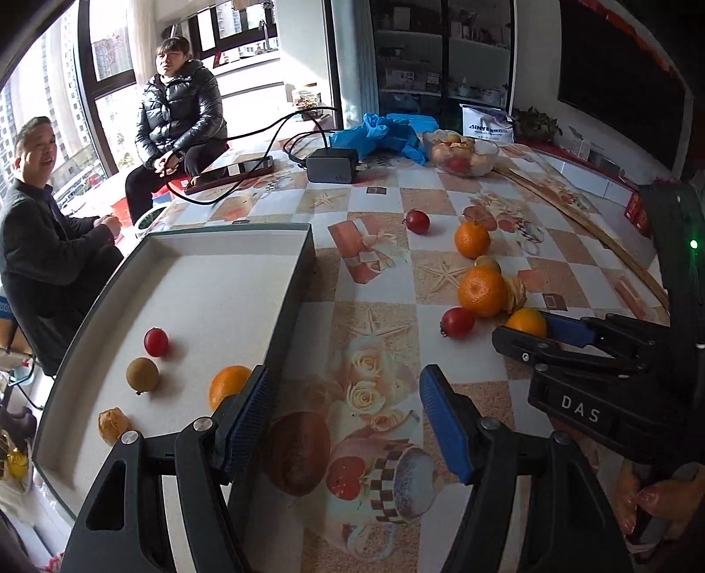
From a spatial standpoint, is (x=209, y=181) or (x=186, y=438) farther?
(x=209, y=181)

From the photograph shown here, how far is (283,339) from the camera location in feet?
0.569

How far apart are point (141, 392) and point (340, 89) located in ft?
5.122

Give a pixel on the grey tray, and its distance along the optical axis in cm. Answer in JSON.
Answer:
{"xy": [304, 265], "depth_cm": 21.0}

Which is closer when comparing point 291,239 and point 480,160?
point 291,239

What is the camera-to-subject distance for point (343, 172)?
330 millimetres

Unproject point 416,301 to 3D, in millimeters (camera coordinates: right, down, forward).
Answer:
(55, 1, 206)

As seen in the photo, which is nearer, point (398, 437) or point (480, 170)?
point (398, 437)

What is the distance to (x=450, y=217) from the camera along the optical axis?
0.280 m

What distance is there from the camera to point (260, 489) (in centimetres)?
12.3

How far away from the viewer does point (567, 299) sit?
0.638 feet

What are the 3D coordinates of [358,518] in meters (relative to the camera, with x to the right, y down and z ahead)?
(0.007, 0.117, 0.111)

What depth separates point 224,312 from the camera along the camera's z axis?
0.208 m

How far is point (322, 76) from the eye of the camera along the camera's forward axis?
1.060 meters

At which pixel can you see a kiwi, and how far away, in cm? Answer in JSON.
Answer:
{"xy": [142, 375], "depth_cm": 15.0}

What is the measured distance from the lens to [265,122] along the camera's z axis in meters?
1.326

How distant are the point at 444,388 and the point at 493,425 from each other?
2.6 cm

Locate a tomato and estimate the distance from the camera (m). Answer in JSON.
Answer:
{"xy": [155, 342], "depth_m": 0.170}

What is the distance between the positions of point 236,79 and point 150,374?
5.800 feet

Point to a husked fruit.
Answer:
[113,426]

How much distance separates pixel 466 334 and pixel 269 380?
0.465 ft
